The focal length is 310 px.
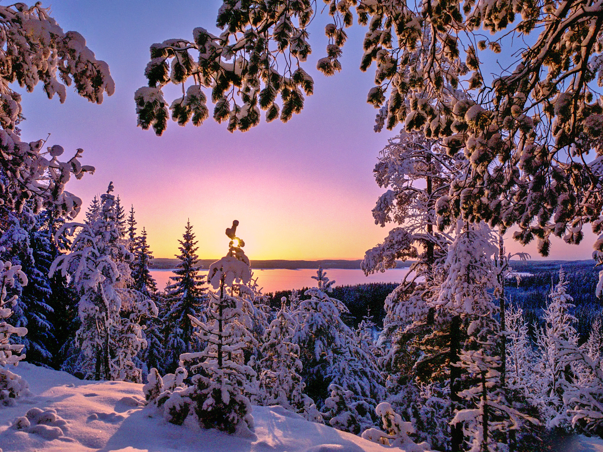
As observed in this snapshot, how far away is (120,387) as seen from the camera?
7.24 meters

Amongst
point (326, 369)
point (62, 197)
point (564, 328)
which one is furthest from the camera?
point (564, 328)

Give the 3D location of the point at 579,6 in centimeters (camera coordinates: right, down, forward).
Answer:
(221, -176, 266)

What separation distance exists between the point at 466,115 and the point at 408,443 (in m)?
5.16

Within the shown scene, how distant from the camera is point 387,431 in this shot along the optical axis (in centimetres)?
556

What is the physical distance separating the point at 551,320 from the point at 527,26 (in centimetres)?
2603

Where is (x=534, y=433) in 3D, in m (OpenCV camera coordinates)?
(5.07, 4.57, 7.23)

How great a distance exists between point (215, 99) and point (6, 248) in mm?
18019

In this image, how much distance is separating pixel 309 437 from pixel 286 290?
181 ft

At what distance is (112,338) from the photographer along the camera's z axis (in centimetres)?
1547

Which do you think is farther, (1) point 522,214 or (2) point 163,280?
(2) point 163,280

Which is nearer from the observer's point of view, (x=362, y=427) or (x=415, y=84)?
(x=415, y=84)

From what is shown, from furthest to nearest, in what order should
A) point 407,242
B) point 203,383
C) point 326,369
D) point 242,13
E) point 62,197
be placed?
point 326,369, point 407,242, point 203,383, point 62,197, point 242,13

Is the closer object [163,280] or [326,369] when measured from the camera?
[326,369]

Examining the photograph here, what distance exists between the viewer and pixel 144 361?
19804 mm

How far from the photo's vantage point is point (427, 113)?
3.25 m

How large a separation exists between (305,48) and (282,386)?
11459 millimetres

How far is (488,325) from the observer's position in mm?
8126

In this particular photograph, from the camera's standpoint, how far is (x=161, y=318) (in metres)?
21.5

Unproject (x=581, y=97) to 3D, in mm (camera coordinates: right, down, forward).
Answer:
(2116, -977, 2531)

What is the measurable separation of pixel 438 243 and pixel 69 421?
9.53m

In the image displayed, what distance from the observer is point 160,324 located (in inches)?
830

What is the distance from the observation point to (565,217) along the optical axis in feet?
9.02
